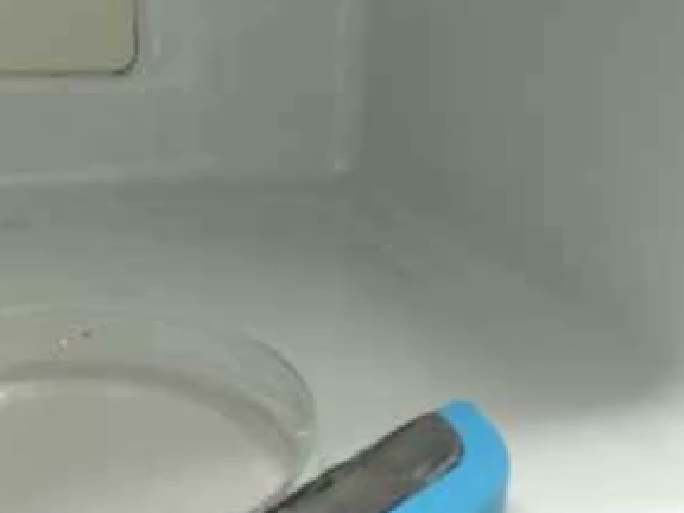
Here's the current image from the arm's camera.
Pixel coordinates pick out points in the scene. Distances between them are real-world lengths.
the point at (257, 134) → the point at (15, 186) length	0.081 m
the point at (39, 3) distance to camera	0.327 m
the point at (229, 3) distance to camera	0.347 m
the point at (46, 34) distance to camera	0.330 m
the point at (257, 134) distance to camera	0.363 m
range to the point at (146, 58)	0.343 m
